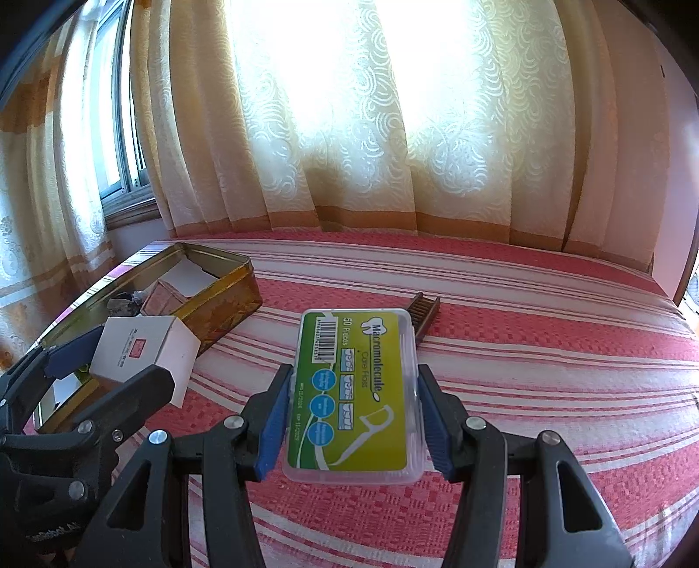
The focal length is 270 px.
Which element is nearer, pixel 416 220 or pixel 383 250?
pixel 383 250

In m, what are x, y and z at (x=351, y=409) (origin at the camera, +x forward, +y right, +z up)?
(0.094, -0.001, -0.040)

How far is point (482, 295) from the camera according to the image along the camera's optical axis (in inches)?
10.61

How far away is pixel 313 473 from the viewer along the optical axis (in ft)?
0.267

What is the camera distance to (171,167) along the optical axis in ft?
1.348

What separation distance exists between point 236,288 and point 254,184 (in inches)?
10.45

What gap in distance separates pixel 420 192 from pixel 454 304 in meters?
0.205

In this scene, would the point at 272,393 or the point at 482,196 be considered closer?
the point at 272,393

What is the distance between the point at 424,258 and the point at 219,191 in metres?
0.394

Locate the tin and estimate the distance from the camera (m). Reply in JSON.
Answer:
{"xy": [227, 297], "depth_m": 0.236}

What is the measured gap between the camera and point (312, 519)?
0.109 m

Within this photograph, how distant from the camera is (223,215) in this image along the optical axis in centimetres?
47.2

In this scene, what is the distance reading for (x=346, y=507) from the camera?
0.380 feet

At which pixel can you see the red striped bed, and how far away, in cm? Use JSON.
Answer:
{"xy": [524, 350], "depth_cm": 19.7}

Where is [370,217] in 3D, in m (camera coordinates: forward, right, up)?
(0.411, 0.028, 0.132)

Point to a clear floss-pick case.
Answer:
(356, 393)

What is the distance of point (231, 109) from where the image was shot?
324mm

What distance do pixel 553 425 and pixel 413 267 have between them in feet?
0.798

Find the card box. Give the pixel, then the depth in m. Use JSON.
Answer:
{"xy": [140, 350], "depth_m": 0.101}

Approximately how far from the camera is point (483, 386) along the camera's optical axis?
17.5 cm

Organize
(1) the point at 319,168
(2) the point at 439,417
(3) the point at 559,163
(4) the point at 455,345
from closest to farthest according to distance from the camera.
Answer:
(2) the point at 439,417 < (4) the point at 455,345 < (3) the point at 559,163 < (1) the point at 319,168
